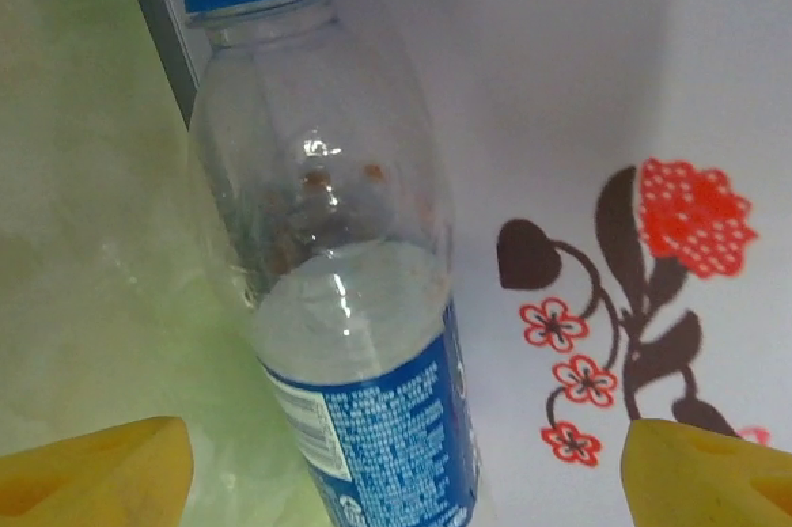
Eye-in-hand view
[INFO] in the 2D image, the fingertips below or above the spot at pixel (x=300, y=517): above
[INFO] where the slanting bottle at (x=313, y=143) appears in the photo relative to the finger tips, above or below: above
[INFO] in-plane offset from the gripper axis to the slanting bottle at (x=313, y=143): left: 2 cm; up: 4 cm
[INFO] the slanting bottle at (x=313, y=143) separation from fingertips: 6 cm
